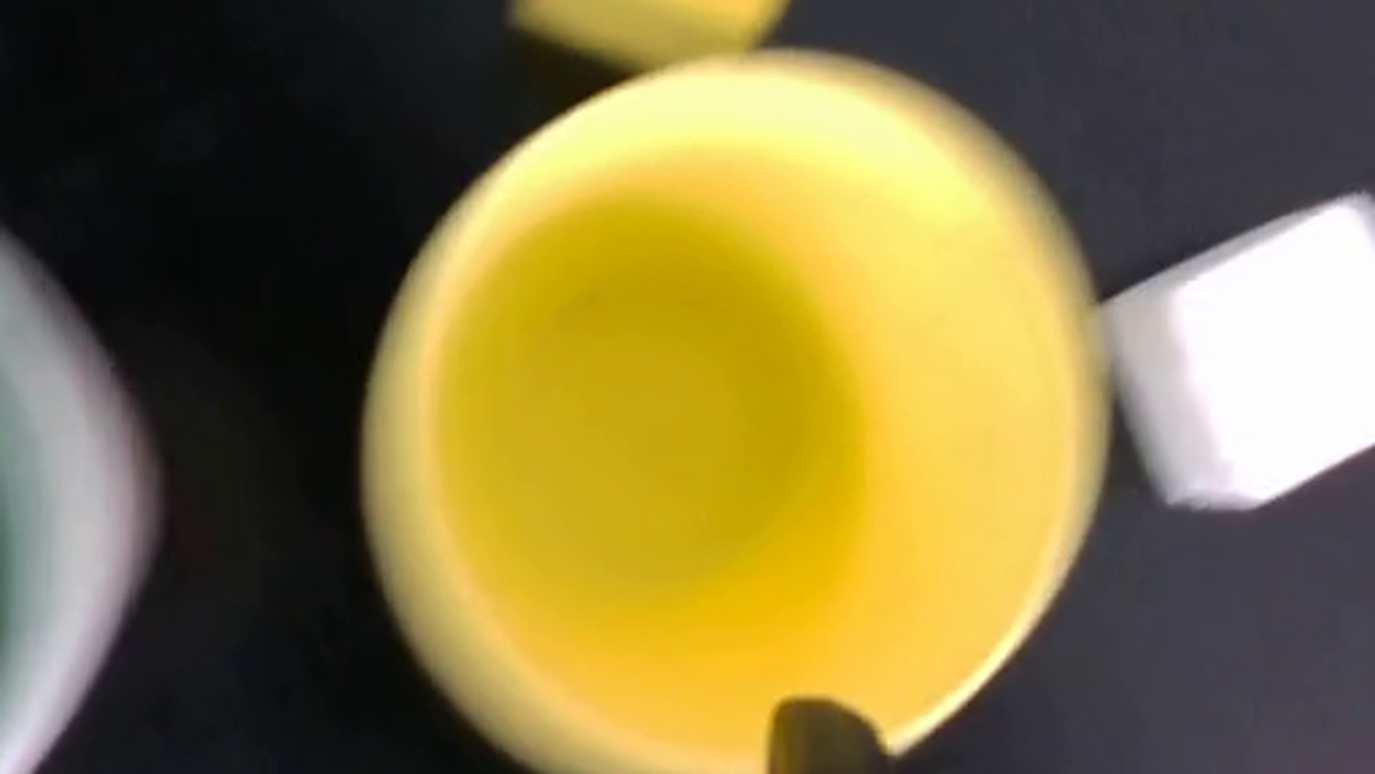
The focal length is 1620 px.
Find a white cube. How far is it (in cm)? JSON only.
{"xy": [1249, 351], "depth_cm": 25.1}
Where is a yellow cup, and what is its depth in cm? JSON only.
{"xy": [740, 405], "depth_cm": 25.3}
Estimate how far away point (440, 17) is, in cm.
25.7
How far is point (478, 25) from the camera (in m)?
0.257
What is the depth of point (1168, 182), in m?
0.258
